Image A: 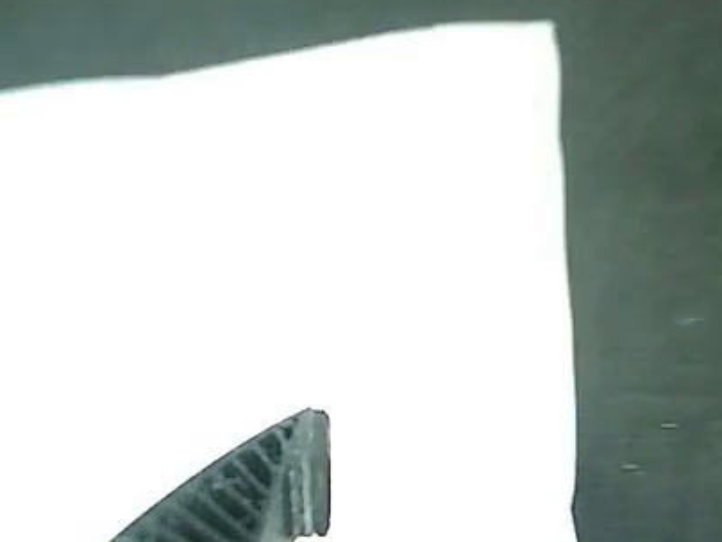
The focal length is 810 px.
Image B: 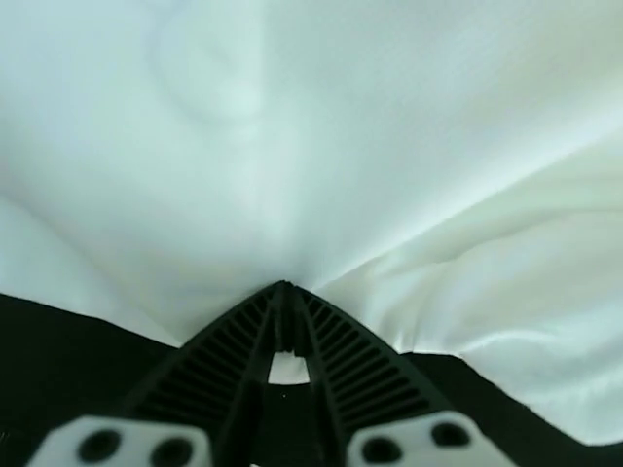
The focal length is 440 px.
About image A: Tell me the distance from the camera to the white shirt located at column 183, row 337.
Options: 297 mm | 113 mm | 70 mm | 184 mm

184 mm

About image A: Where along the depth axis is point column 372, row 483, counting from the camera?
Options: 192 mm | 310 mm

192 mm

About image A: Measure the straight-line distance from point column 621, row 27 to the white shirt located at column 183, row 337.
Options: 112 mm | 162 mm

112 mm

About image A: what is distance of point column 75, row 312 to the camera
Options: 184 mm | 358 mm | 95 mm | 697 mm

184 mm

